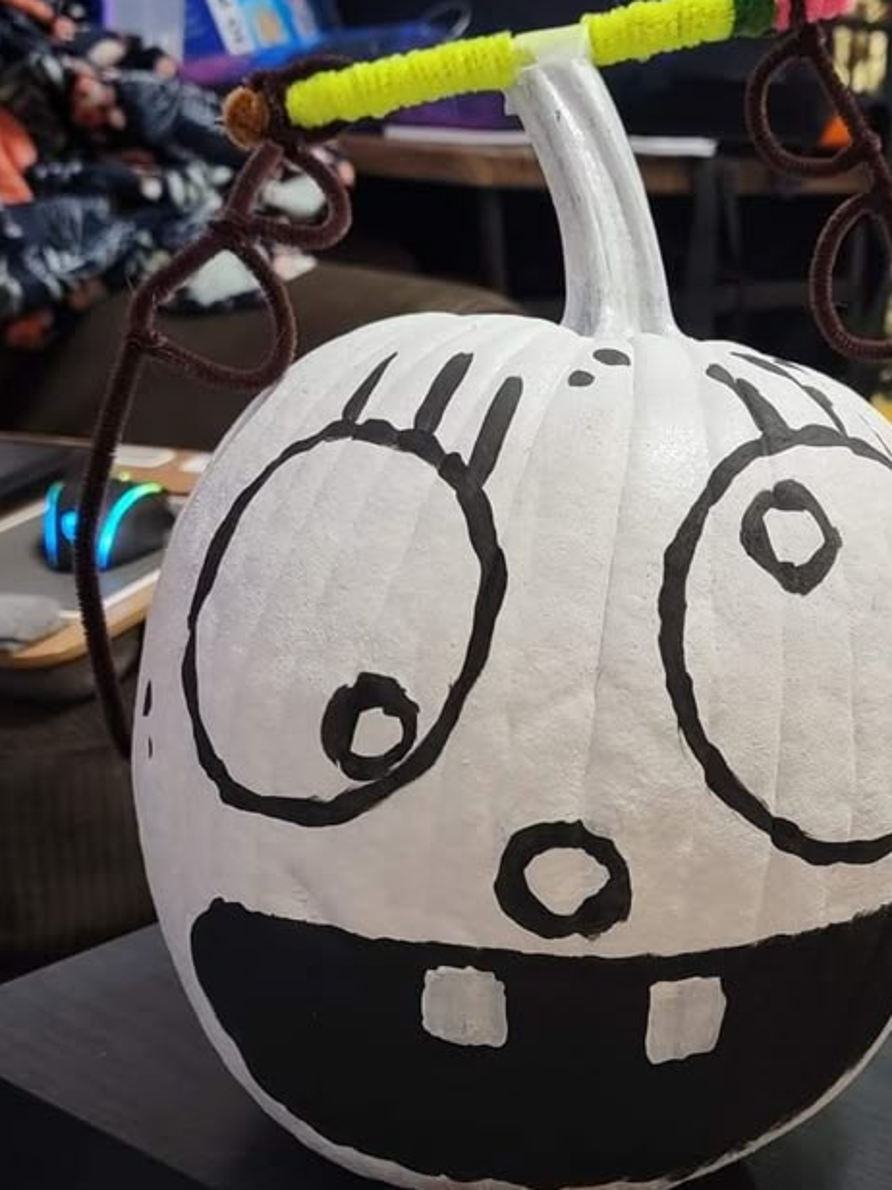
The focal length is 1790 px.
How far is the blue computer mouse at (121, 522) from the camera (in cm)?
106.7
